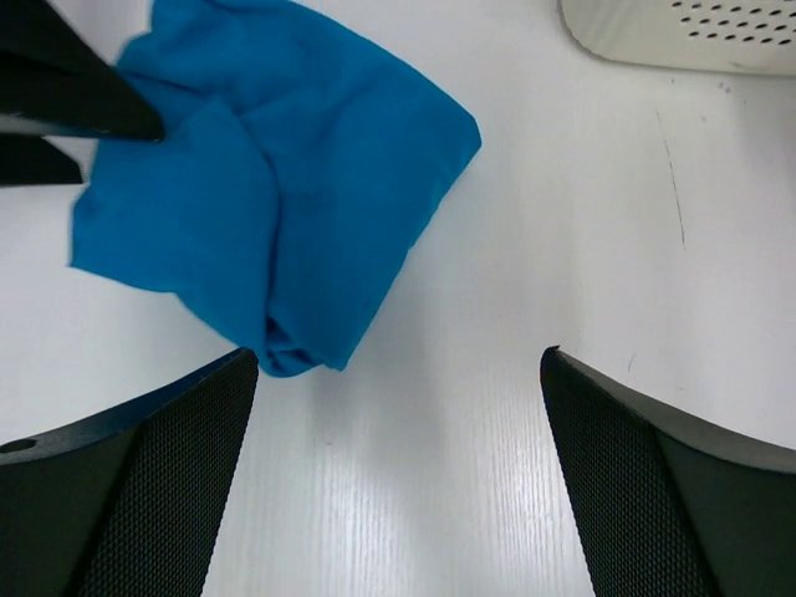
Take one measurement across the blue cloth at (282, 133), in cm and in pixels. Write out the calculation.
Real size ≈ 17.5 cm
Endpoints: (187, 308), (341, 26)
Apparent size = √((341 − 187)² + (308 − 26)²) = 321 px
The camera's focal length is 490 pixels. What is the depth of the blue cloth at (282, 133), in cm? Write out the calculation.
Distance from the camera = focal length × real size ÷ apparent size = 490 × 17.5 ÷ 321 = 26.7 cm
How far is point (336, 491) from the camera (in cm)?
27.4
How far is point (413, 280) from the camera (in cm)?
29.4
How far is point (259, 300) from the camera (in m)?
0.249
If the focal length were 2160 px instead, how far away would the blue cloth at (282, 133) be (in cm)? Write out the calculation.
Distance from the camera = focal length × real size ÷ apparent size = 2160 × 17.5 ÷ 321 = 117.8 cm
